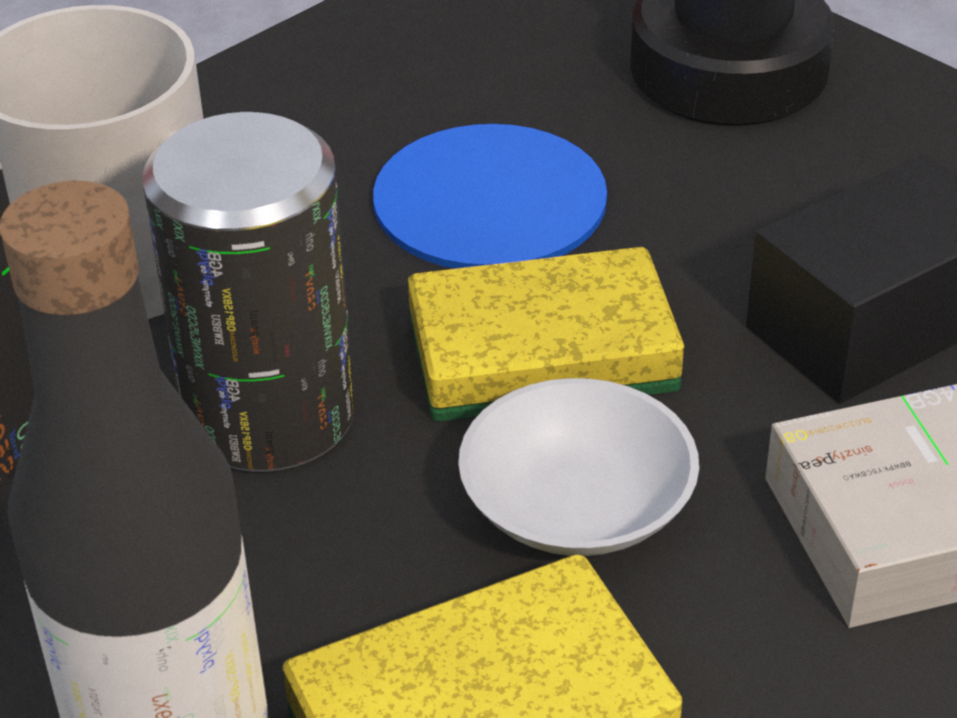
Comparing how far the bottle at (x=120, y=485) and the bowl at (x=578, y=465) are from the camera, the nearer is the bottle.
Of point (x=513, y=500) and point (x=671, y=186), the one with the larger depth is point (x=671, y=186).
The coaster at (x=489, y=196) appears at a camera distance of 823 mm.
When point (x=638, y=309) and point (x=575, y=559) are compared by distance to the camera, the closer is point (x=575, y=559).
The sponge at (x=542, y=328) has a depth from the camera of 726 mm.
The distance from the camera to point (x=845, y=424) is 675 mm.
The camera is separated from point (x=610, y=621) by 614 mm.
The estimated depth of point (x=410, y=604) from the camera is 654 mm.
